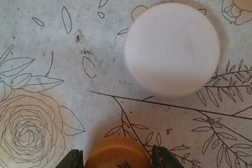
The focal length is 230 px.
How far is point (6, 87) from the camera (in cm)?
10.7
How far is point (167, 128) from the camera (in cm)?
10.2
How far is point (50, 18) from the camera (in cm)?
10.8
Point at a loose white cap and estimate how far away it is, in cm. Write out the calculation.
Position in the image: (171, 48)
Endpoints: (124, 49), (219, 49)
Span in the image = 219 - 124 = 95 px
Physical span ≈ 3.9 cm
Distance from the camera = focal length · physical span / span in the image = 230 · 3.9 / 95 = 9.4 cm
